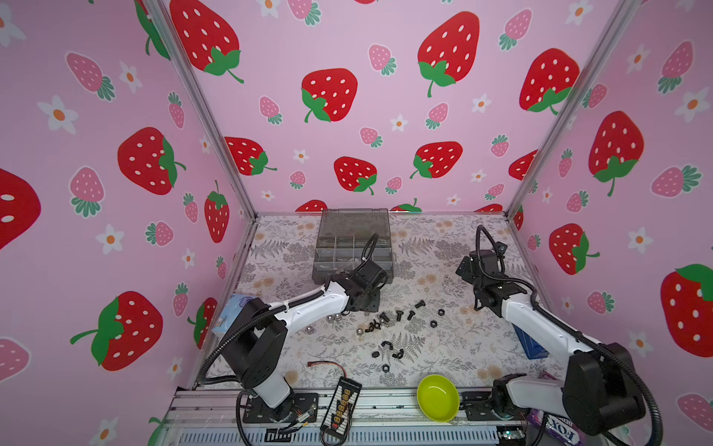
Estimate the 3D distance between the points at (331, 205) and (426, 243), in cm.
46.0
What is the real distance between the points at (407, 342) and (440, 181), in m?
0.662
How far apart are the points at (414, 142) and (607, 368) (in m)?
0.837
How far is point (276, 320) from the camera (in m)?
0.467
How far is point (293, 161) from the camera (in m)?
1.063
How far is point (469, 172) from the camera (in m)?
1.117
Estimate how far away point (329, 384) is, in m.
0.797
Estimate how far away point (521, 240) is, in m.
1.198
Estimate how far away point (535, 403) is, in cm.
57.0
